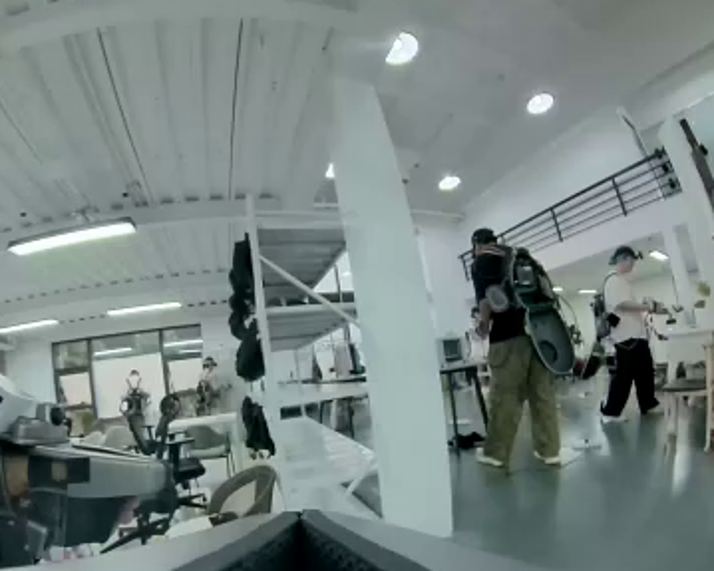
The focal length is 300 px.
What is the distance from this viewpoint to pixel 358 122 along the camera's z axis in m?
1.491

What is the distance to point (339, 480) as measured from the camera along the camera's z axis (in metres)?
1.198

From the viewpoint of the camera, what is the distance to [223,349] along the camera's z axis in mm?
4728

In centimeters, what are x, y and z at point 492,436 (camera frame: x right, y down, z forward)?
(95.5, 97.3, 182.0)

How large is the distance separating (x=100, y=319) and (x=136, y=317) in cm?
69.4

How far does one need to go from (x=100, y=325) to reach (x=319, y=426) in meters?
4.563

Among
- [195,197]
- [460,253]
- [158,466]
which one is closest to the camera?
[158,466]

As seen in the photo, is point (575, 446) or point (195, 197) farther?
point (195, 197)

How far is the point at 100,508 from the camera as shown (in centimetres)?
13.4

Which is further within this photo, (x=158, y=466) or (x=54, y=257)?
(x=54, y=257)

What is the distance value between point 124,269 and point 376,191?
3776mm

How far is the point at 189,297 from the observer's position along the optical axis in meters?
4.461

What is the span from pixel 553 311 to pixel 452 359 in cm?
94.4

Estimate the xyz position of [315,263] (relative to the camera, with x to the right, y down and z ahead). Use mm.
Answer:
(-276, -151, 2032)

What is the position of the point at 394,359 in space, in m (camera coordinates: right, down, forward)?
(0.159, 0.296, 1.213)

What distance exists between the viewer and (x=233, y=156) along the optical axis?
2243 mm

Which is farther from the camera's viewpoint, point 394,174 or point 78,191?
point 78,191

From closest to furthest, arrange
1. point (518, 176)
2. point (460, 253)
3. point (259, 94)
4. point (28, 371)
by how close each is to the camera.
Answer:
point (259, 94) < point (28, 371) < point (518, 176) < point (460, 253)

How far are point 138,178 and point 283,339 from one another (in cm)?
177.0

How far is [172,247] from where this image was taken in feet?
10.900

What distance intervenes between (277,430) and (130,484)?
3.555 ft

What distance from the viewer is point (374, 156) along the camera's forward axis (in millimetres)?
1456

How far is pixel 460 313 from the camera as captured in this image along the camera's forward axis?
6.831 metres
